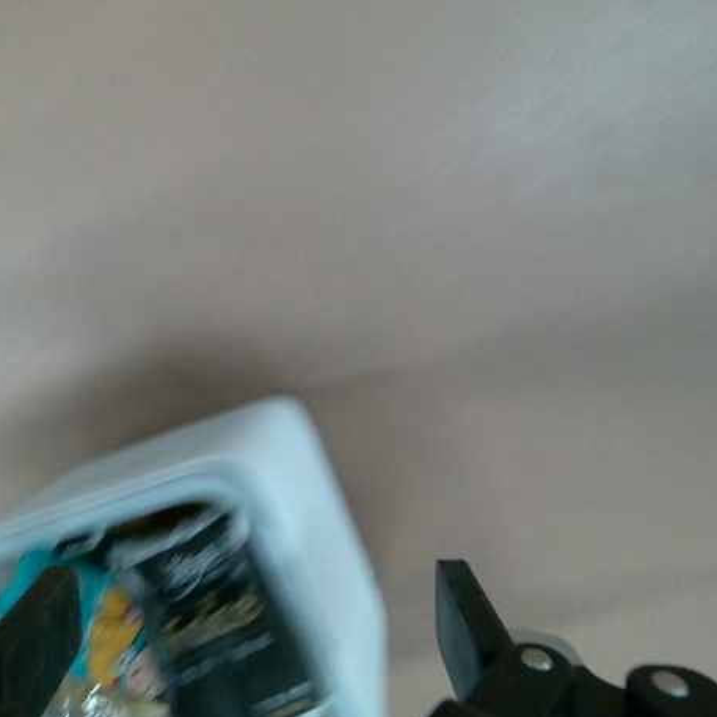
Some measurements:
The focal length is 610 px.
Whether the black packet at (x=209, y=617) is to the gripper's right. no
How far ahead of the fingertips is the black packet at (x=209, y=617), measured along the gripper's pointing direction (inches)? around 1.2 inches
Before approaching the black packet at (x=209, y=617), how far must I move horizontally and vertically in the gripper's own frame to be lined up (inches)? 0.7 inches to the left; 1.2 inches down
